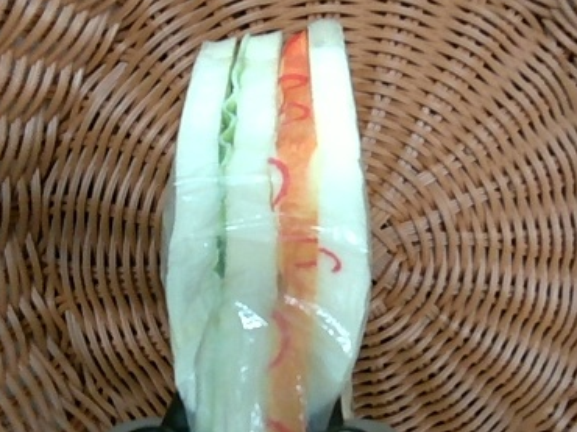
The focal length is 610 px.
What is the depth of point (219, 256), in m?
0.135
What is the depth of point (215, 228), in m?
0.137
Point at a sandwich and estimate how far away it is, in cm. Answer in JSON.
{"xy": [267, 223], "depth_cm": 13.6}
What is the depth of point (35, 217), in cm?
21.8
